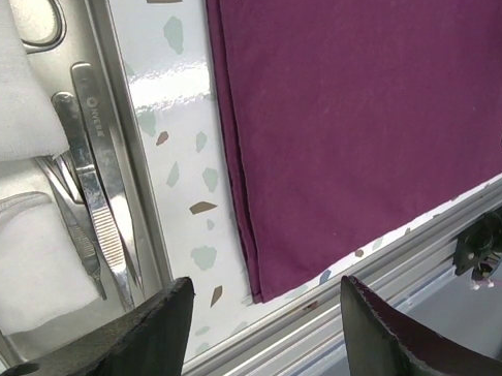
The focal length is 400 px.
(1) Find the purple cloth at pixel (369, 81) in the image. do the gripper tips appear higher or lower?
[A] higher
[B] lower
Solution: [B] lower
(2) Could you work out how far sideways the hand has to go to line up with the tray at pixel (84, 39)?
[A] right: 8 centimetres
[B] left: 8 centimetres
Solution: [B] left: 8 centimetres
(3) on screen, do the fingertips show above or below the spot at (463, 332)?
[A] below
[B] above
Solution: [B] above
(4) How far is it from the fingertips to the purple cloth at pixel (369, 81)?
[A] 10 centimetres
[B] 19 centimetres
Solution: [B] 19 centimetres
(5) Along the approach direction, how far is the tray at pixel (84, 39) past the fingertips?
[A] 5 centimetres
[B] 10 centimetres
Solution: [B] 10 centimetres
